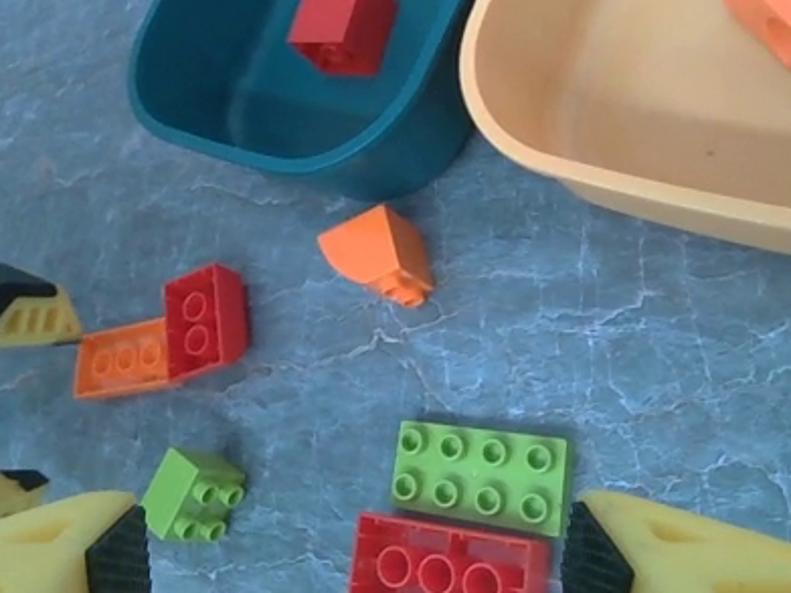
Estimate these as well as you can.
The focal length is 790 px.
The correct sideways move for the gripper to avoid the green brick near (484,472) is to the left.
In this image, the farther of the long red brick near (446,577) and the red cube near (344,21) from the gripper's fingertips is the red cube.
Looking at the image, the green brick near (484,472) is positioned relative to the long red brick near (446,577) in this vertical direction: up.
